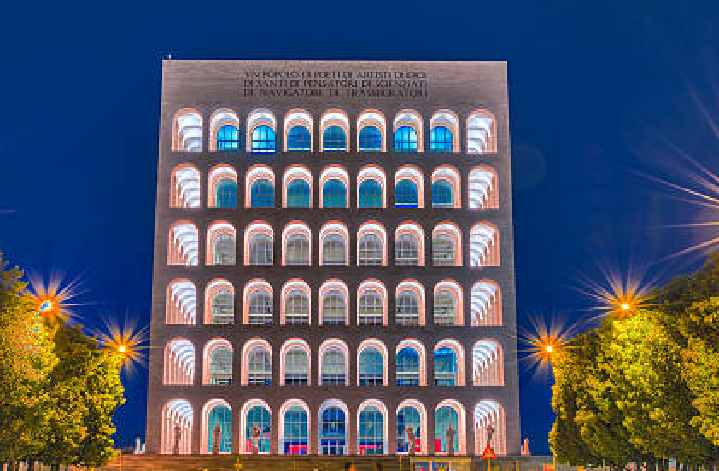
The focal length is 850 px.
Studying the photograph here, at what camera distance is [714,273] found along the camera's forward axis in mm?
39898

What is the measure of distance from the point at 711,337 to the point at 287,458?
44.4m

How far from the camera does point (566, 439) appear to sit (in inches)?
2506

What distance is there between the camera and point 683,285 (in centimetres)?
4868

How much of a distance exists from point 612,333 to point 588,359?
644 centimetres

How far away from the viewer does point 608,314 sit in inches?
2234

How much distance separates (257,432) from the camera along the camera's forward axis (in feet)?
257

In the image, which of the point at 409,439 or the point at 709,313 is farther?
the point at 409,439

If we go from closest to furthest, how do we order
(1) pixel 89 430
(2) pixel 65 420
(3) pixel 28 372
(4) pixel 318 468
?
(3) pixel 28 372 < (2) pixel 65 420 < (1) pixel 89 430 < (4) pixel 318 468

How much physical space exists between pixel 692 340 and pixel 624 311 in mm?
18442

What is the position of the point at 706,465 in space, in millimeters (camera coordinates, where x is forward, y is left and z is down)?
(42846, -17190, 11403)

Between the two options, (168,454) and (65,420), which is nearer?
(65,420)

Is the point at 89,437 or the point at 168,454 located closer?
the point at 89,437

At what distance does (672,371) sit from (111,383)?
109ft

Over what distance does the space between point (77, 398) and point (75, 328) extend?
9693mm

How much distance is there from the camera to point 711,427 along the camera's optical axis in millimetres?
33310

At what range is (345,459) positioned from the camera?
72217 millimetres

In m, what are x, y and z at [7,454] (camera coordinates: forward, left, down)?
(37.91, 15.85, 9.89)

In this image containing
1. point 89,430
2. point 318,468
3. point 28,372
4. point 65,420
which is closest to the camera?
point 28,372

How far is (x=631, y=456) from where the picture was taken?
5128 cm

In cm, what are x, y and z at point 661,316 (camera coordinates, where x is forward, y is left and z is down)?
(3988, -1396, 375)

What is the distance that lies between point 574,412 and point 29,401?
38670mm

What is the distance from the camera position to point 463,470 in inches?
2912
